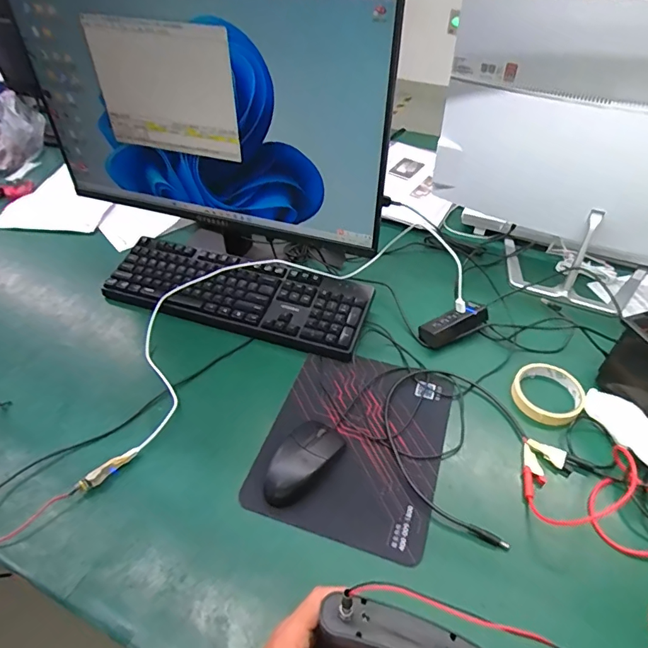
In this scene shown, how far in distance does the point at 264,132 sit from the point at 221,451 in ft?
1.38

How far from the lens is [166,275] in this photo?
0.78m

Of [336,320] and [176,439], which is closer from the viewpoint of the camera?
[176,439]

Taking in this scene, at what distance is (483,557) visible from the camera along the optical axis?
48.3 centimetres

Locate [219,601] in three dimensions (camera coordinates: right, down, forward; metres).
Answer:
(-0.104, 0.274, 0.450)

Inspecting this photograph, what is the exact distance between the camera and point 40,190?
3.460 ft

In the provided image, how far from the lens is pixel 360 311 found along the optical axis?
68.7 cm

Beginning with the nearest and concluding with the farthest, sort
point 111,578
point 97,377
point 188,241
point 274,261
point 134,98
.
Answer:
1. point 111,578
2. point 134,98
3. point 97,377
4. point 274,261
5. point 188,241

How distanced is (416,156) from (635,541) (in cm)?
89.7

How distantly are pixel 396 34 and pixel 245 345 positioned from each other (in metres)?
0.45

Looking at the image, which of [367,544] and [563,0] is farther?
[563,0]

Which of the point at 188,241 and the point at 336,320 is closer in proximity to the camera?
the point at 336,320

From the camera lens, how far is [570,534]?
499mm

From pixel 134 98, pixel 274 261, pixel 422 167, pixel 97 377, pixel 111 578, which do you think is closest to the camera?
pixel 111 578

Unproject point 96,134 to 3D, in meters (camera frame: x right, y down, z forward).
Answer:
(-0.355, -0.295, 0.708)

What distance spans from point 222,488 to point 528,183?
0.68 meters

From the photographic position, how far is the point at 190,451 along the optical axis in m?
0.57

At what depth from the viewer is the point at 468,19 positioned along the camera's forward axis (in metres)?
0.66

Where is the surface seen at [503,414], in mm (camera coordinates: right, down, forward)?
(240, 121, 608)

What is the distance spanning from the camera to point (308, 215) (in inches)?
26.47

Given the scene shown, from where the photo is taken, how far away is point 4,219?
3.294 feet

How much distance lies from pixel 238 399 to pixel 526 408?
39.0 centimetres

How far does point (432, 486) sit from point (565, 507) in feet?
0.51
